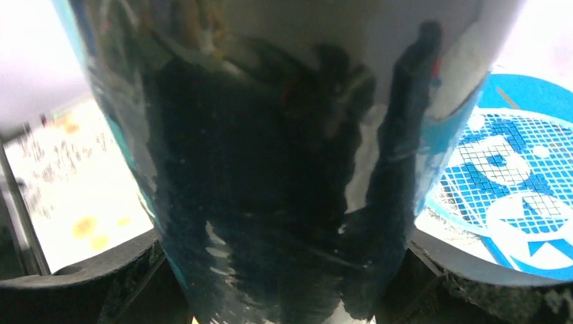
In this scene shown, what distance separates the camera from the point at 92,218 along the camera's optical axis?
0.454m

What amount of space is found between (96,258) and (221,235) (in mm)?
41

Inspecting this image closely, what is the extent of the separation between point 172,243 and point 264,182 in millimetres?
34

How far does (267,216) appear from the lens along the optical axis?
61 mm

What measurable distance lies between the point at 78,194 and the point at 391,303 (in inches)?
19.68

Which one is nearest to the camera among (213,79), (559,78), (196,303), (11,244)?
(213,79)

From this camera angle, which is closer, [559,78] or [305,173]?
[305,173]

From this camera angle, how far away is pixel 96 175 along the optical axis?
0.505 metres

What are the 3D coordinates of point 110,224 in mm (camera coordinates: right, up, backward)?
(-231, -82, -445)

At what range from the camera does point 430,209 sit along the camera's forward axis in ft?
1.337

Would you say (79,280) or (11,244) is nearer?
(79,280)

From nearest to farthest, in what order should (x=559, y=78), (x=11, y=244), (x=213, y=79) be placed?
1. (x=213, y=79)
2. (x=11, y=244)
3. (x=559, y=78)

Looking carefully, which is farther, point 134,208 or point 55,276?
point 134,208

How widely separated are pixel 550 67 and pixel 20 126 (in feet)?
3.029

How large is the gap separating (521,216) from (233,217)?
0.419m

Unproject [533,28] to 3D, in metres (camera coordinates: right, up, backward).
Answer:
(0.372, 0.201, -0.512)

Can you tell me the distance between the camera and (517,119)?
46.6 cm

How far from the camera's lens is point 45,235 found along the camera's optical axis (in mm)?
445

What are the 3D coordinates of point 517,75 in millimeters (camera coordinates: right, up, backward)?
(351, 132, -517)

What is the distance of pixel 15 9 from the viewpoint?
559 mm

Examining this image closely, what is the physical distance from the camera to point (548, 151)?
0.430m

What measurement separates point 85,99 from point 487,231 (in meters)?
0.677

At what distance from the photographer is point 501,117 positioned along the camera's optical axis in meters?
0.472
